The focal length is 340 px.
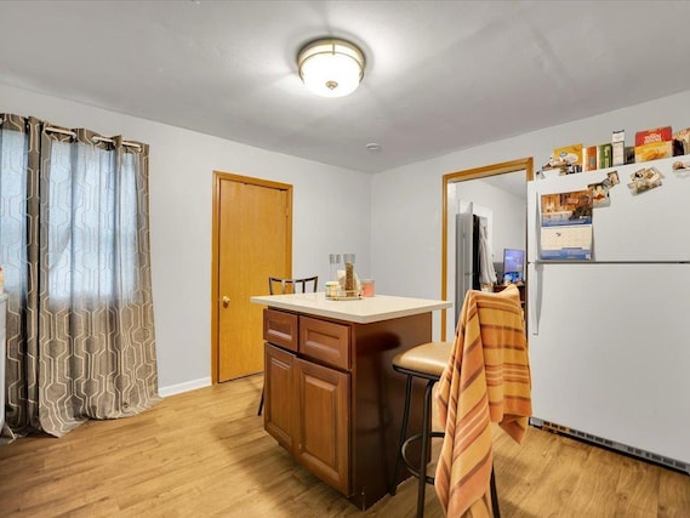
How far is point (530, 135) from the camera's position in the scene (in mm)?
3140

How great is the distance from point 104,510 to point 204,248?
212 centimetres

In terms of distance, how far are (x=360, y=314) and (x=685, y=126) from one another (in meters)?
2.72

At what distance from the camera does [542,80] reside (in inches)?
88.0

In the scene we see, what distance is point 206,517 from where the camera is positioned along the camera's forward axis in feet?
5.31

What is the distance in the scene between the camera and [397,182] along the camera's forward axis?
4474 mm

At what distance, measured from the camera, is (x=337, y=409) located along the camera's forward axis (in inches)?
63.4

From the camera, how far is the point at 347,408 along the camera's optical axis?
1568 mm

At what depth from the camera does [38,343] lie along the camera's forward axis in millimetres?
2433

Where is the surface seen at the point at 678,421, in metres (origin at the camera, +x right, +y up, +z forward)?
(1.87, -0.91, 1.86)

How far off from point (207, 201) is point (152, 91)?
107 centimetres

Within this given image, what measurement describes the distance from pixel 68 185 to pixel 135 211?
45 centimetres

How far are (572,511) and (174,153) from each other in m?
3.74

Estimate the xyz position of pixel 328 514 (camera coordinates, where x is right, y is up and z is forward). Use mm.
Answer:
(-77, -1195, 1614)

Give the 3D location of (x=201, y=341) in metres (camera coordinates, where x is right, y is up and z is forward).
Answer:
(-1.36, -0.78, 3.33)

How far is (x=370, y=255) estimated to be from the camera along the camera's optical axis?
15.8 ft

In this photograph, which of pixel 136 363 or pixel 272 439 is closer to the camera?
pixel 272 439

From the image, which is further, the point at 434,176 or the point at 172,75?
the point at 434,176

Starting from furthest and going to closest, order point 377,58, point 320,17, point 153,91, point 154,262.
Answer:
point 154,262, point 153,91, point 377,58, point 320,17

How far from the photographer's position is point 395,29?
1.78 meters

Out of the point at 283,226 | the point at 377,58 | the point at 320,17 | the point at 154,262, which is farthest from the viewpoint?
the point at 283,226

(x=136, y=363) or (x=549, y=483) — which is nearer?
(x=549, y=483)

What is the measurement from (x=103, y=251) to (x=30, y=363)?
87cm
